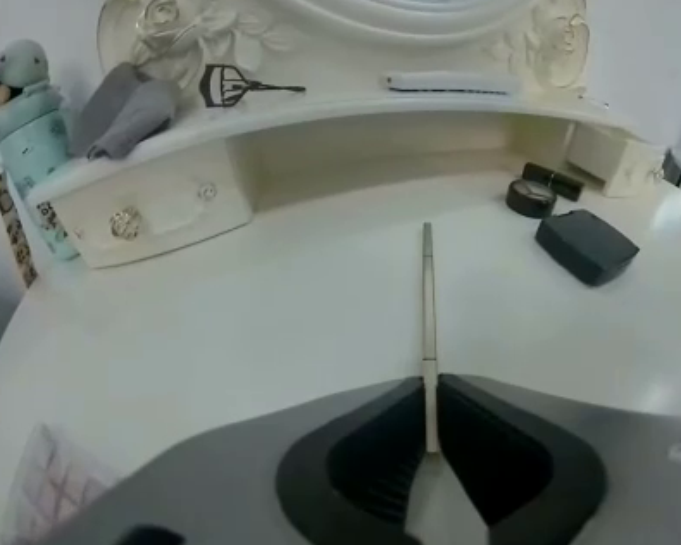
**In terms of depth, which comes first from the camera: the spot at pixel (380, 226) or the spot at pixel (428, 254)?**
spot at pixel (428, 254)

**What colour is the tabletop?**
White

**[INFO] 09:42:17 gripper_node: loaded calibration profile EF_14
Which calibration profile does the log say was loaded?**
The log says calibration profile EF_14 was loaded.

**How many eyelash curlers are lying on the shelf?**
There is one eyelash curler on the shelf.

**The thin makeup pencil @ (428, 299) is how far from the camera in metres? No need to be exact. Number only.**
0.15

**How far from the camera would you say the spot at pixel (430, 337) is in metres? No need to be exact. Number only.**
0.13

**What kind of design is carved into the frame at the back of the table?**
Roses and leaves

